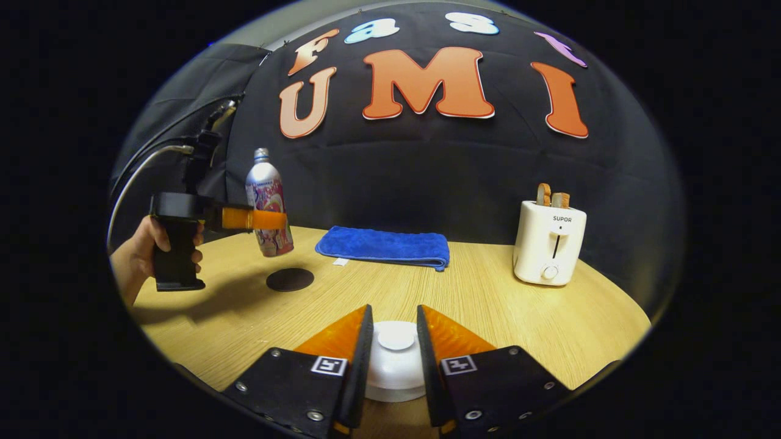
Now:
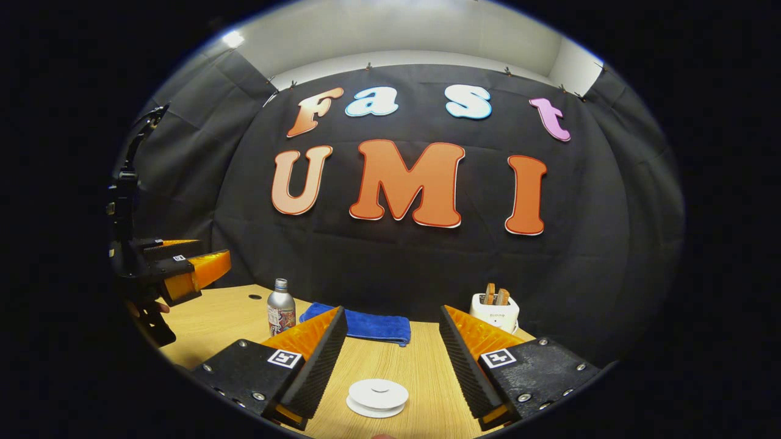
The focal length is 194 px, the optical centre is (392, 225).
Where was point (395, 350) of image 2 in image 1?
[430, 275]
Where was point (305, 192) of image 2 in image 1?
[313, 111]
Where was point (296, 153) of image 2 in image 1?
[300, 83]
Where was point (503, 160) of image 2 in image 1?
[525, 64]
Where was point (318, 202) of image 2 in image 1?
[328, 115]
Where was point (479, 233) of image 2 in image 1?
[518, 127]
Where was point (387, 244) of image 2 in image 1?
[412, 144]
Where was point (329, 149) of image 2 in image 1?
[333, 69]
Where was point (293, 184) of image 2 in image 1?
[300, 108]
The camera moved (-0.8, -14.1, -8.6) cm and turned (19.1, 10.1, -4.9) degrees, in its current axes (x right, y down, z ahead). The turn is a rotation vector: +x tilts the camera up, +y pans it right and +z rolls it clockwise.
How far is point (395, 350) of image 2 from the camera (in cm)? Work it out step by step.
Match in image 1: (430, 275)
Lens distortion: too large to triangulate
Estimated depth: about 40.3 cm
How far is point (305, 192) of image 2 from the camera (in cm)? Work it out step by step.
Match in image 1: (313, 111)
Lens distortion: too large to triangulate
Estimated depth: about 66.3 cm
